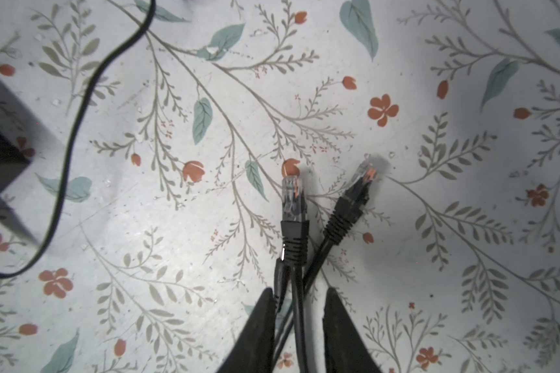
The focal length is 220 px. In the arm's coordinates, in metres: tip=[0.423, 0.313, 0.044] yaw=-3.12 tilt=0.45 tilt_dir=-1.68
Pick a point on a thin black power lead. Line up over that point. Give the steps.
Thin black power lead: pixel (130, 41)
Spot straight below the gripper: (295, 276)
Error right in the picture: about -0.084 m
Error up in the picture: about 0.115 m
Picture right, in the arm's axes = (cos(yaw), sin(yaw)) = (cos(-3.12), sin(-3.12)) = (-1.000, -0.022)
Picture up, in the arm's axes = (-sin(yaw), cos(yaw)) = (0.022, -1.000)
Move = error right * picture right + error up * picture up = -0.084 * (-1.000, -0.022) + 0.115 * (0.022, -1.000) = (0.087, -0.113) m
New position = tip + move = (0.423, 0.313) + (0.087, -0.113) = (0.510, 0.200) m
Distance to move = sqrt(0.087^2 + (-0.113)^2) = 0.143 m
Lined up to begin with (within 0.02 m)? 0.143 >= 0.02, so no
